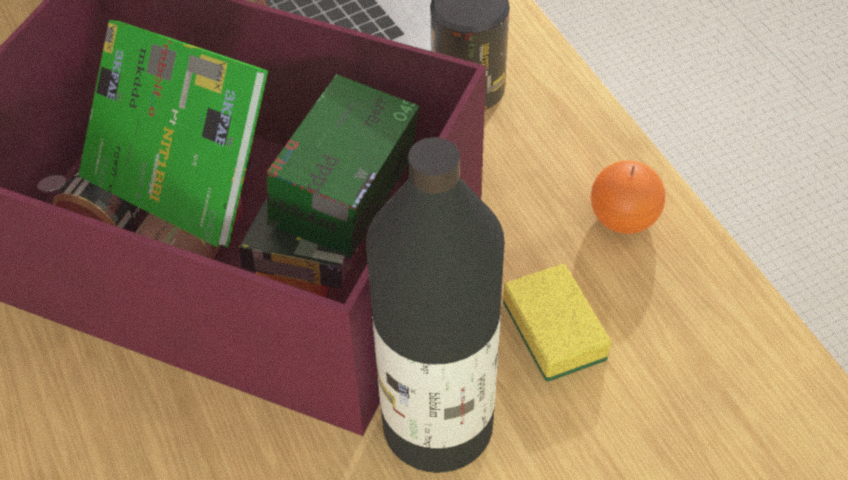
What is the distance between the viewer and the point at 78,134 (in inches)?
42.29

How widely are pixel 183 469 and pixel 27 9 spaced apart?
1.964ft

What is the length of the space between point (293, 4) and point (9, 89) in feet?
1.14

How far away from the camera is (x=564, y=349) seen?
91.3 cm

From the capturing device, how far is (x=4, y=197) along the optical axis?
840 millimetres

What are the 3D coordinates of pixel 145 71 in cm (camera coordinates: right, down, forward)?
(-22.4, -13.5, 91.6)

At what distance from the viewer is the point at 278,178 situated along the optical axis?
0.86m

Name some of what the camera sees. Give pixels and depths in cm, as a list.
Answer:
- book (172, 129): 89.0 cm
- can (474, 37): 104.0 cm

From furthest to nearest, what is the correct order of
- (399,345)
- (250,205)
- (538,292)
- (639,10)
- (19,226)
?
(639,10)
(250,205)
(538,292)
(19,226)
(399,345)

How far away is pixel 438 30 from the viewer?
105.2cm

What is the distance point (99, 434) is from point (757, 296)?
0.56m

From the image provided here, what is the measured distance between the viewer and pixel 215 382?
0.93 metres

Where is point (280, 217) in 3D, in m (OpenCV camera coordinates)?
(-0.113, -0.018, 0.899)

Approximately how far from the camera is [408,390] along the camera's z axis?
792 millimetres

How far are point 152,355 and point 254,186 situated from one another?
19.8 centimetres

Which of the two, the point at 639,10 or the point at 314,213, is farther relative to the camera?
the point at 639,10

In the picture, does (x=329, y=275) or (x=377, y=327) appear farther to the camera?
(x=329, y=275)

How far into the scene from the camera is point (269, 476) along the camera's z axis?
0.88 meters
